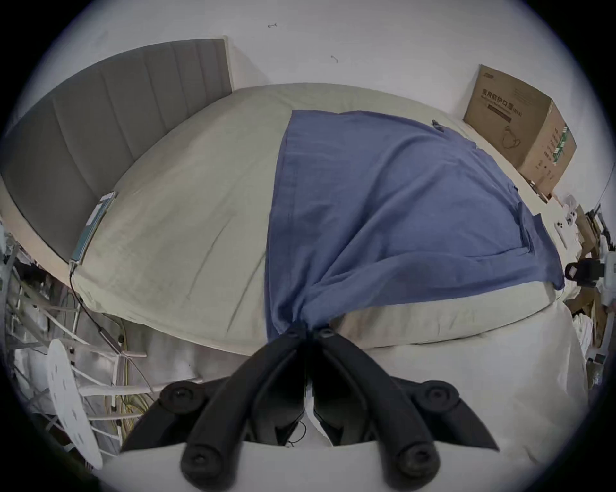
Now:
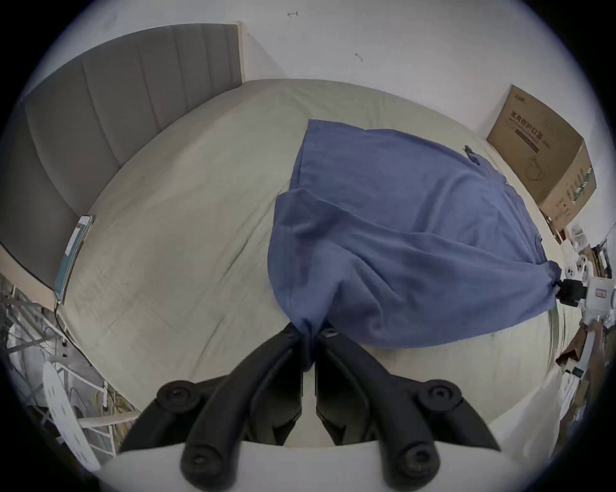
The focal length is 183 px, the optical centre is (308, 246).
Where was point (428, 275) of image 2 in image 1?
[388, 185]
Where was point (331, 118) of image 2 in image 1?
[310, 108]
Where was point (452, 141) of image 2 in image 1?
[419, 117]
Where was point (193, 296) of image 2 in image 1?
[214, 211]
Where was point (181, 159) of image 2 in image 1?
[193, 145]
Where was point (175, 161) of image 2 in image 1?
[187, 147]
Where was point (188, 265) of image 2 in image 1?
[209, 196]
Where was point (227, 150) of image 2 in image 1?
[230, 135]
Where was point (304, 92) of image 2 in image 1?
[287, 93]
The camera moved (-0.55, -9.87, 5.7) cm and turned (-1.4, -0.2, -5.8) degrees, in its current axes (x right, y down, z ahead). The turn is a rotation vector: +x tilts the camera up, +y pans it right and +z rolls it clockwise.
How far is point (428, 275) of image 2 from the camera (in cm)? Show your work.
Same point in image 1: (388, 185)
Lens distortion: too large to triangulate
Depth: about 14.6 cm
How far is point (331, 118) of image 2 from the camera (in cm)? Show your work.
Same point in image 1: (310, 108)
Lens distortion: too large to triangulate
Depth: about 32.9 cm
